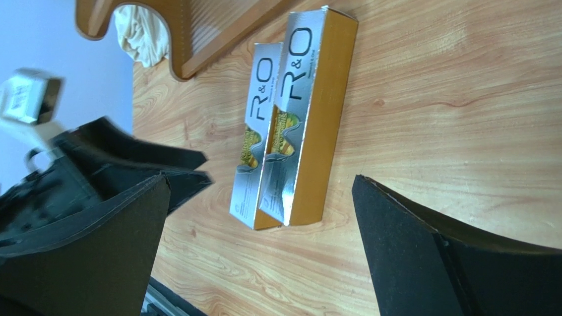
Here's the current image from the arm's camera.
In camera depth, does carrying the carton at pixel (321, 29) to the beige cloth at pixel (142, 32) take it farther from the lens or closer to the lens?
farther
Is the carton at pixel (321, 29) more than 10 centimeters in width? Answer yes or no.
no
The carton at pixel (321, 29): which way does the beige cloth at pixel (142, 32) have to move to get there, right or left?
right
